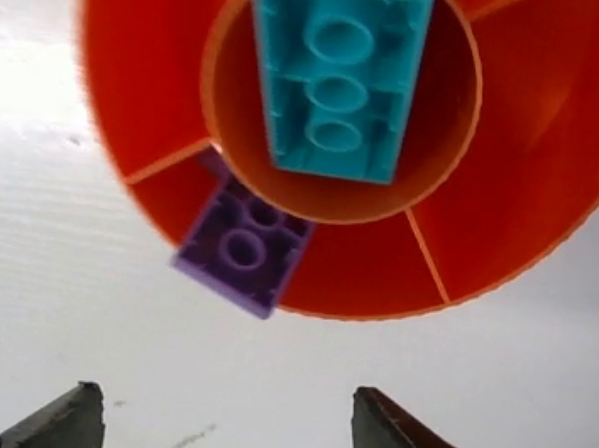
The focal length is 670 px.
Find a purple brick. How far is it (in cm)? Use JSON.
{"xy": [244, 247], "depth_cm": 19.5}
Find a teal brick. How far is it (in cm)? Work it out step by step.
Location: (346, 41)
Edges: (257, 27), (424, 52)
Size in pixels = sqrt((424 - 257)**2 + (52 - 27)**2) = 169 px
True size ~ 3.2 cm
Depth = focal length * true size / size in pixels = 670 * 3.2 / 169 = 12.7 cm
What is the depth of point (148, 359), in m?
0.364
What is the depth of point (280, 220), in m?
0.199
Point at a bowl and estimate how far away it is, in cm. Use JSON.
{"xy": [540, 134], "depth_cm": 21.6}
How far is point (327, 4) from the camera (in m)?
0.124
